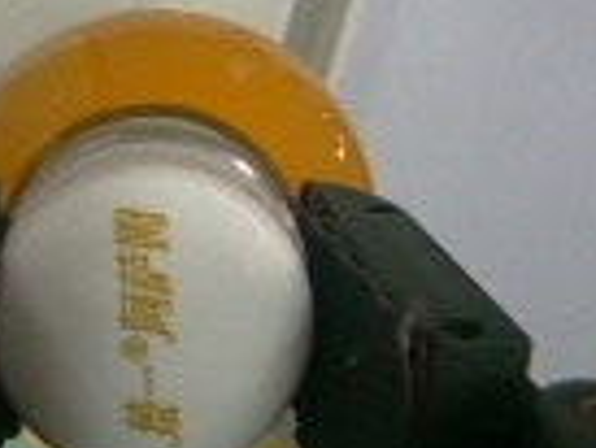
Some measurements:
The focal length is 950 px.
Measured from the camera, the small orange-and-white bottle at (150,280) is 8.9 cm away.
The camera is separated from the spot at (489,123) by 35.6 cm.
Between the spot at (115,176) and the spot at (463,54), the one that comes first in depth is the spot at (115,176).
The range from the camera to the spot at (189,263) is 8.9 cm.
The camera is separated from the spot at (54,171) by 9.5 cm.
